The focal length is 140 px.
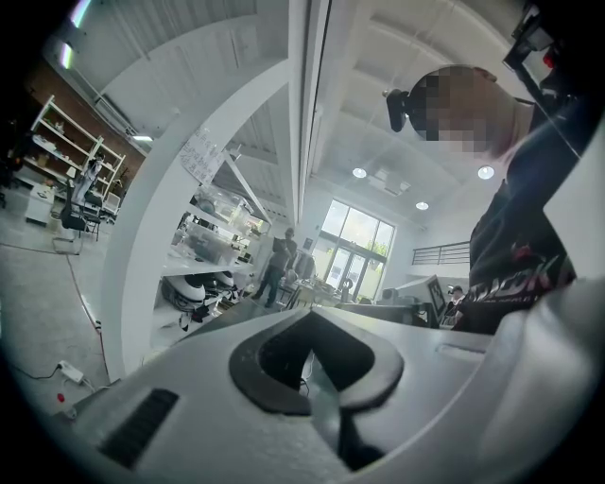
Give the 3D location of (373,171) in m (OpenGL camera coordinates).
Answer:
(2.632, 2.631, -4.865)

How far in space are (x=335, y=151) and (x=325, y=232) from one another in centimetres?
328.9

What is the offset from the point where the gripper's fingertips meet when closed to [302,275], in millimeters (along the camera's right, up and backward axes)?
(-93, -1294, -5173)

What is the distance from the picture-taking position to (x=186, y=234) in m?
1.33

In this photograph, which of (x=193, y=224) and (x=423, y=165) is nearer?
(x=193, y=224)

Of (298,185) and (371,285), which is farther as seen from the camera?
(371,285)

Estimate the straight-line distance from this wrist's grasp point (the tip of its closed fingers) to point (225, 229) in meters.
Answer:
1.35

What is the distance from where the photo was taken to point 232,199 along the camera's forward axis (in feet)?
4.12

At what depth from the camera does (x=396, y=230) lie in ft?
20.47

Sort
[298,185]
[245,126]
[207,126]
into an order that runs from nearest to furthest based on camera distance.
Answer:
[207,126] → [245,126] → [298,185]

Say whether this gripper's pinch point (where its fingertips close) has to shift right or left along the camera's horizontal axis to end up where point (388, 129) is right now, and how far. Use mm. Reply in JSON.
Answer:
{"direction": "right", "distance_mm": 2410}

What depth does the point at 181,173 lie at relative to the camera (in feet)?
1.59

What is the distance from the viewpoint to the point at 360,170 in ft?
16.02

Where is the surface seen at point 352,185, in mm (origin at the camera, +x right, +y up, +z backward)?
(2076, 2408, -5930)

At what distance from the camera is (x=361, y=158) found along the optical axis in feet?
14.97

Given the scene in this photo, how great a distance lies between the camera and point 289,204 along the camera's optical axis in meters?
3.91

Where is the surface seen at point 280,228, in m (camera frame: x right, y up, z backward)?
(-1.075, 0.504, -6.067)

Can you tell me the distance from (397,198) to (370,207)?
129.2cm

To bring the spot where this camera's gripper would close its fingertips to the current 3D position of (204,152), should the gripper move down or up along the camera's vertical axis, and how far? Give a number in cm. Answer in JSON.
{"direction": "up", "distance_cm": 48.7}

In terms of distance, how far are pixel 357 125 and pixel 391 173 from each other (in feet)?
7.12

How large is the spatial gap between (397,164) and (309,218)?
13.059 feet

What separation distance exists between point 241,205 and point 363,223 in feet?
19.75

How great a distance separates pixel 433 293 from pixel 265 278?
308.1 cm

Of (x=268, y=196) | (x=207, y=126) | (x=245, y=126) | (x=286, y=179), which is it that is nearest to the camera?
(x=207, y=126)

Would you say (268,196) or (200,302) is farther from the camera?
(268,196)

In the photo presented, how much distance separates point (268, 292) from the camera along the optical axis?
9.737ft

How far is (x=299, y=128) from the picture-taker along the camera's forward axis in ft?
5.19
